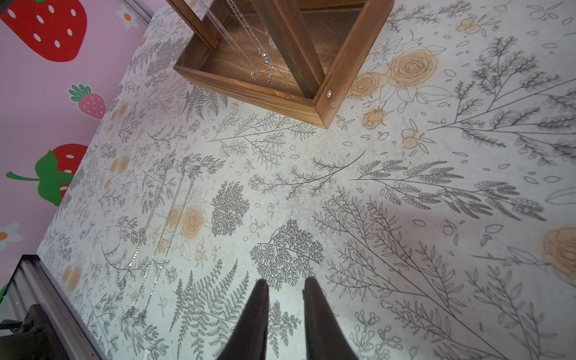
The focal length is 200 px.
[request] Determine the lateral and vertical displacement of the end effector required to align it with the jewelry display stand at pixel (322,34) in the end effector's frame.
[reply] Right by 0.046 m, up by 0.123 m.
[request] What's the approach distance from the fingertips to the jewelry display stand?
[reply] 0.240 m.
